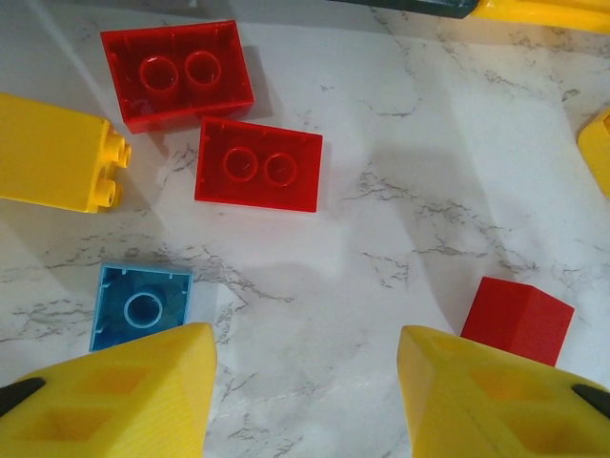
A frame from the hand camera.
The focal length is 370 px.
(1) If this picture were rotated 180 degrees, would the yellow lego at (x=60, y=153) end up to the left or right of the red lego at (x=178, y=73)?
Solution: right
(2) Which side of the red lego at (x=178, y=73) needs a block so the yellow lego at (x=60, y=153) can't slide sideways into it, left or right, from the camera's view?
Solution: left
